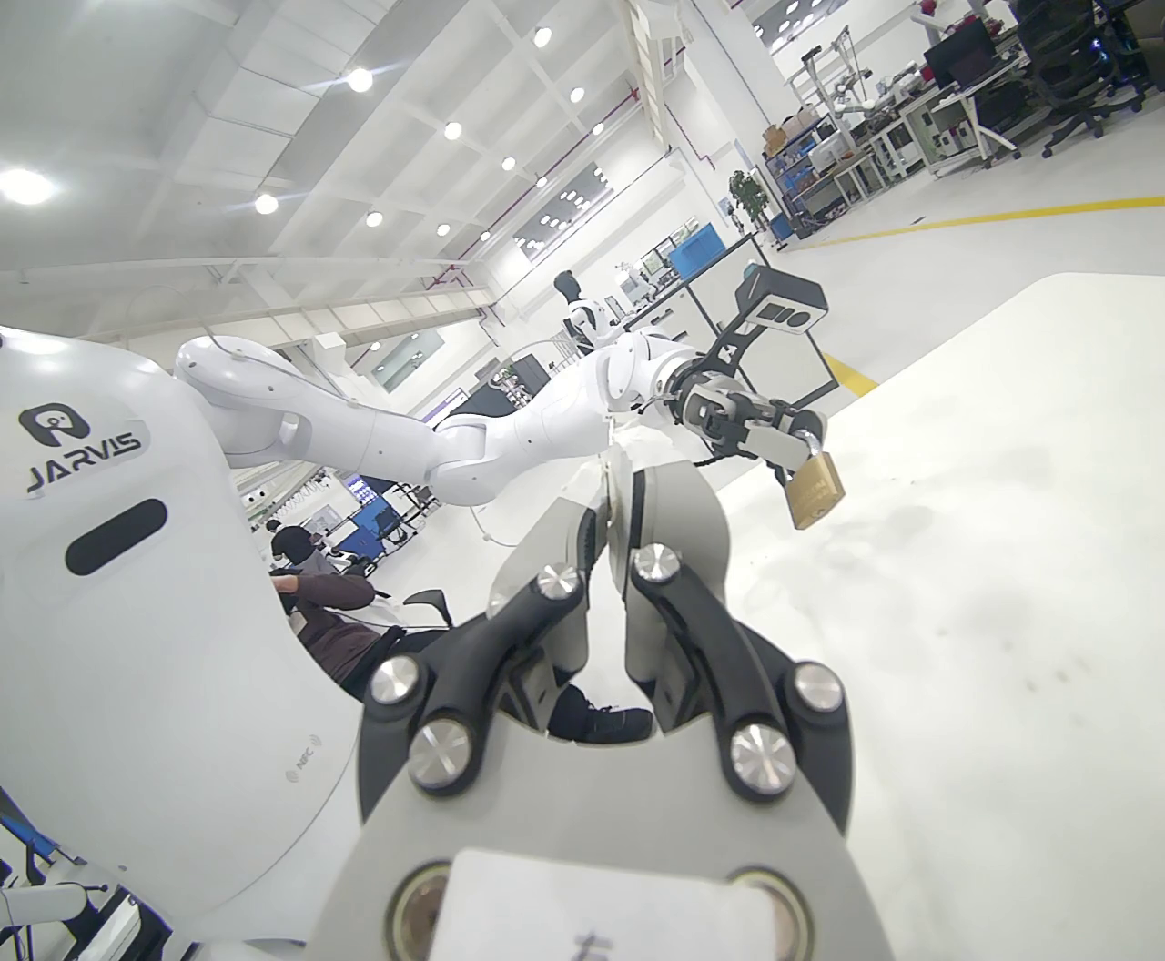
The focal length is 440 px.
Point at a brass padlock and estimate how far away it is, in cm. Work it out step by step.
Location: (815, 489)
Opposite edges: (785, 484), (835, 470)
Span in the image = √((835 - 785)² + (484 - 470)²) = 52 px
Real span ≈ 3.5 cm
Distance = focal length × real span / span in the image = 440 × 3.5 / 52 = 29.6 cm
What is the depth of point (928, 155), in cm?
402.2
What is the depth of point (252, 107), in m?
3.232
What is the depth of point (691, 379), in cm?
40.2
